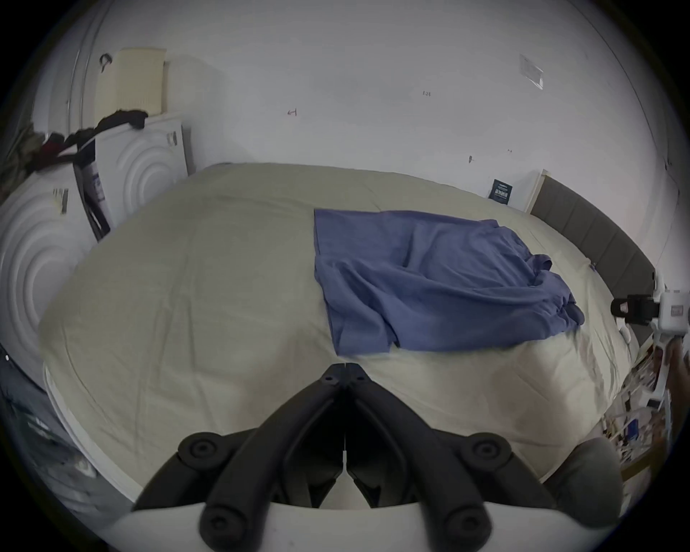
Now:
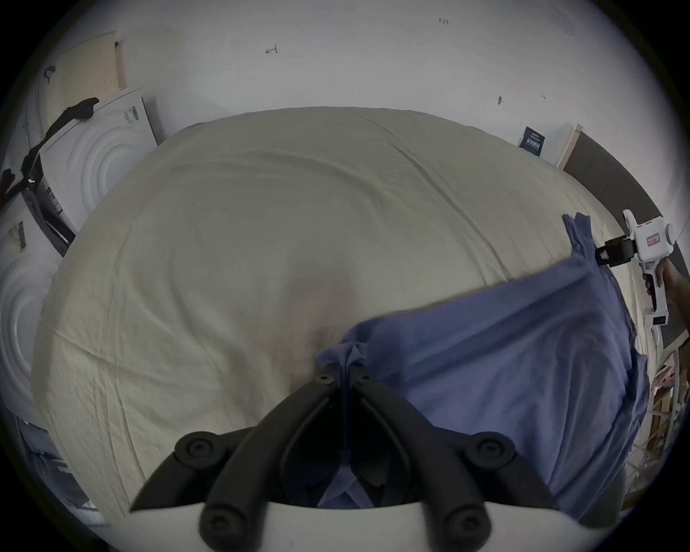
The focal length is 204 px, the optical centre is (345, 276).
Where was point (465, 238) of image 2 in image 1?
[391, 244]
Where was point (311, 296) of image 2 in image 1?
[301, 256]
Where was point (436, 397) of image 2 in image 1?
[357, 300]
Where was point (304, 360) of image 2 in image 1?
[294, 278]
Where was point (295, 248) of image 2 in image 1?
[296, 239]
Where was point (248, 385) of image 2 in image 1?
[265, 285]
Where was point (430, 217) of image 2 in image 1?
[372, 234]
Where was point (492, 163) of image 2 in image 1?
[441, 208]
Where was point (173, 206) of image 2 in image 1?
[219, 210]
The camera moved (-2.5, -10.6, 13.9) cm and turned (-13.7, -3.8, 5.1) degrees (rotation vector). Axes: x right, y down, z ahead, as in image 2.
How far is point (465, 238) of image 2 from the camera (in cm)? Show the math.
In image 1: (391, 244)
Lens distortion: too large to triangulate
Estimated depth ≈ 18.0 cm
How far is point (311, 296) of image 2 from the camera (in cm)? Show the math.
In image 1: (301, 256)
Lens distortion: small
With the camera's turn undone = (301, 256) rotated by (13.7, 3.8, -5.1) degrees = (309, 209)
Disparity in y = 209 - 296 = -87 px
Pixels from centre = 209 - 276 = -67 px
Depth = (focal length × move down - pixels from centre × move ahead) / disparity = (204 × (-10.6) - (-67) × 13.9) / (-87) = (-2162.4 - (-931.3)) / (-87) = -1231.1 / (-87) = 14.2 cm
